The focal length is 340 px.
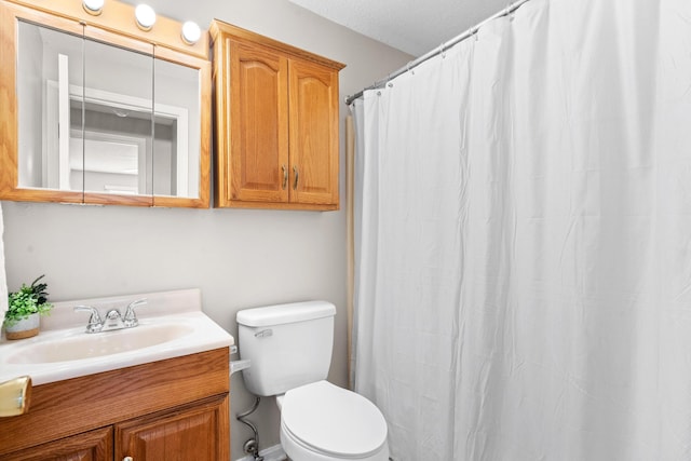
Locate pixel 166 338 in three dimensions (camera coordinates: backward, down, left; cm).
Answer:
(-135, 42, 70)

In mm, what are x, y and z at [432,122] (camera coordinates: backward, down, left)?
(-1551, -486, -391)

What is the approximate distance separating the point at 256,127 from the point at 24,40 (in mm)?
828

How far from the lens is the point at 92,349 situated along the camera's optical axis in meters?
1.24

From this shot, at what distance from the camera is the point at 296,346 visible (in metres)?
1.65

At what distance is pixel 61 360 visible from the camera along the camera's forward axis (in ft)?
3.84

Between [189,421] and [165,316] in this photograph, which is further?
[165,316]

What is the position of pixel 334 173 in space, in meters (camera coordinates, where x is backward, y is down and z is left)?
(-1.82, -0.30, 0.06)

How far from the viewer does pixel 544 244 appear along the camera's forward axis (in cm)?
115

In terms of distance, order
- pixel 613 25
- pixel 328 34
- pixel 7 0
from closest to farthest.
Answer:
pixel 613 25 < pixel 7 0 < pixel 328 34

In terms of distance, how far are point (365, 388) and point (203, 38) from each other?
1.92 meters

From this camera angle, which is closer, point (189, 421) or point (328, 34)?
point (189, 421)

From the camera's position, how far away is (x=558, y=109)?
3.63 feet

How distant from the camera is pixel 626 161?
3.17 feet

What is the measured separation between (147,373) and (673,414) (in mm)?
1436

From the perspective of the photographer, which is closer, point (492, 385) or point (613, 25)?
point (613, 25)

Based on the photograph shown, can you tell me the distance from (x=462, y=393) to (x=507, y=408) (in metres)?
0.18

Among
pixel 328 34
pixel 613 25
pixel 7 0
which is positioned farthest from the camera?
pixel 328 34

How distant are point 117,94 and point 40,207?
522mm

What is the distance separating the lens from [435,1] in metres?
1.83

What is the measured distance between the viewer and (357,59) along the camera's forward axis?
213 cm

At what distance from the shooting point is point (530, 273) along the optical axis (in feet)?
3.89

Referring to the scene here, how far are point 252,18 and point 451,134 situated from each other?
3.86 ft
